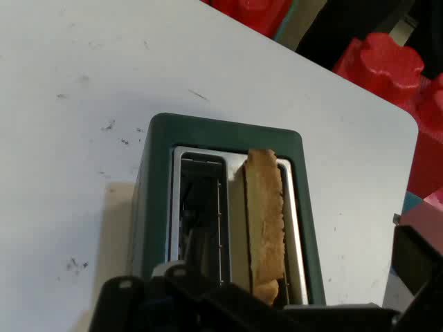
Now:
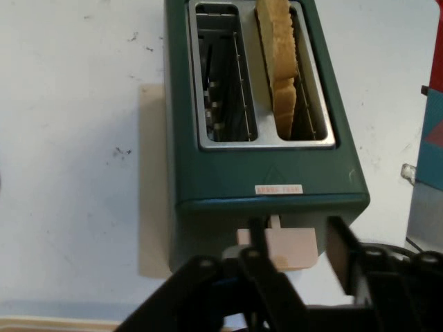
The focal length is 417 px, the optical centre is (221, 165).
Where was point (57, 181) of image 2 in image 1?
out of view
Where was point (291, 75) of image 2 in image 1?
[275, 277]
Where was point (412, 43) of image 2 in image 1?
[388, 166]
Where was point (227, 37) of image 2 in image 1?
[210, 177]
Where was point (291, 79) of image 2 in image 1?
[275, 279]
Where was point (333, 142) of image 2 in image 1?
out of view
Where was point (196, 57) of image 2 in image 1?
[175, 219]
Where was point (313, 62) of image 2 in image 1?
[297, 238]
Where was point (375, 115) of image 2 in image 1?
[346, 244]
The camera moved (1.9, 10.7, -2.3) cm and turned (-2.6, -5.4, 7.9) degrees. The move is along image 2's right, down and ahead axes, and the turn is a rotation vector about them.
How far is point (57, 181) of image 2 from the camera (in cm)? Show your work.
In image 1: out of view, so can't triangulate
Estimated depth ≈ 42.1 cm
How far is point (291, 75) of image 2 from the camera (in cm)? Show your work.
In image 1: (275, 277)
Lens distortion: small
Without the rotation = (275, 277) rotated by (2.6, 5.4, -7.9) degrees = (328, 248)
Parallax in y = 248 − 75 = 173 px
Pixels from centre = 248 − 165 = 83 px
Depth = (focal length × move down − pixels from centre × move ahead) ÷ parallax = (417 × 10.7 − 83 × (-2.3)) ÷ 173 = (4461.9 − (-190.9)) ÷ 173 = 4652.8 ÷ 173 = 26.9 cm
